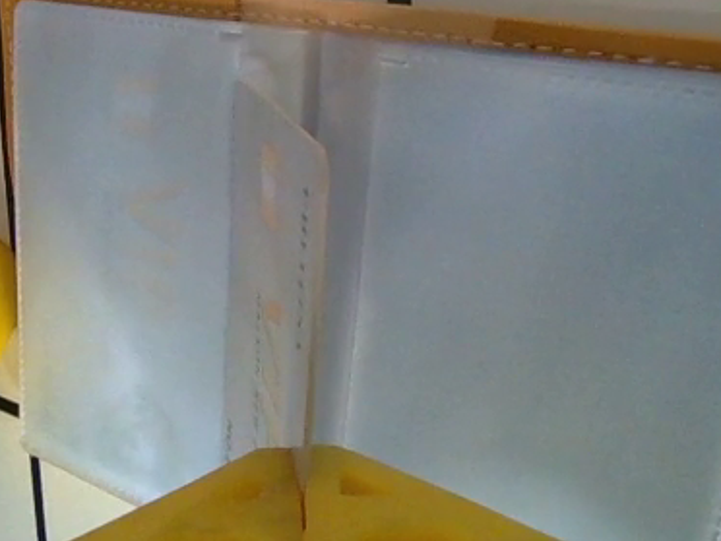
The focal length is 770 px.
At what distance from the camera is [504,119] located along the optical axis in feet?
0.322

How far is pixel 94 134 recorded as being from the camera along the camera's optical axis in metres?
0.133

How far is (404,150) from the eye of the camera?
105mm

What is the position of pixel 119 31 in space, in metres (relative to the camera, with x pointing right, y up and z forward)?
(-0.041, 0.041, 0.125)

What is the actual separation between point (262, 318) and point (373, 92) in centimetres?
4.0

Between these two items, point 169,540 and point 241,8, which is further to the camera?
point 241,8

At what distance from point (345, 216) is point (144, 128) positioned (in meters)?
0.041

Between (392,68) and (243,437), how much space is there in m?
0.067

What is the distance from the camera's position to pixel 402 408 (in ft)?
0.378

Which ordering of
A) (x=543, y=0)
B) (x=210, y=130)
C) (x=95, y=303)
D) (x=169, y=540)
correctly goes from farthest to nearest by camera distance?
(x=95, y=303) → (x=210, y=130) → (x=543, y=0) → (x=169, y=540)

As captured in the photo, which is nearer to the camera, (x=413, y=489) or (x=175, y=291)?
(x=413, y=489)

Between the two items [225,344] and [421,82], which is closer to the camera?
[421,82]

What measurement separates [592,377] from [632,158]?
0.091 feet

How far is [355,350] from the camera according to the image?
0.116m

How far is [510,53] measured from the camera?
9.7cm

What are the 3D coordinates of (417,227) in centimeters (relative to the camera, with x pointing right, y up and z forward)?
(0.8, 0.6, 10.7)

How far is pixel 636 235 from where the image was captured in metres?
0.094

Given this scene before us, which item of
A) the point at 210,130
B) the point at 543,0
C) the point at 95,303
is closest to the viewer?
the point at 543,0

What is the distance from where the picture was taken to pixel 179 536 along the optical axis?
0.072m

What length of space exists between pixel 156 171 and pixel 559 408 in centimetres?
7.4

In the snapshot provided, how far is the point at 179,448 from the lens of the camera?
14.2 centimetres

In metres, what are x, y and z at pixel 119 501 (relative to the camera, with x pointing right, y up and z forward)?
(-0.054, -0.051, 0.169)

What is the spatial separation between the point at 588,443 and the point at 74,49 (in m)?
0.105
